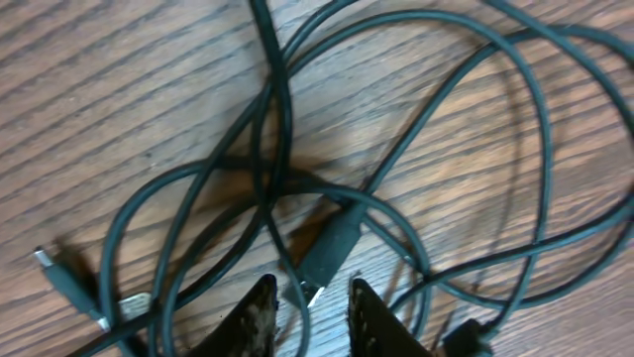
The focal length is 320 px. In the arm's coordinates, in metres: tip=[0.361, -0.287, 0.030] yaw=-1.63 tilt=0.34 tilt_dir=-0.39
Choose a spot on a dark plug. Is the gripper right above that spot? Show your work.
Dark plug: at (332, 247)
Spot straight below the gripper: (307, 259)
Gap right in the image ≈ 0.010 m
Gap up in the image ≈ 0.005 m
Image right, in the arm's axes = (cos(yaw), sin(yaw)) = (cos(-1.63), sin(-1.63)) = (-0.059, -0.998)
Image up, in the arm's axes = (-sin(yaw), cos(yaw)) = (0.998, -0.059)
Move = gap right × image right + gap up × image up = 0.010 × (-0.059, -0.998) + 0.005 × (0.998, -0.059) = (0.004, -0.010) m
Target = tip + move = (0.361, -0.287) + (0.004, -0.010) = (0.365, -0.297) m
Distance to move = √(0.004² + (-0.010)²) = 0.011 m
Lined up (within 0.02 m)? 0.011 < 0.02, so yes
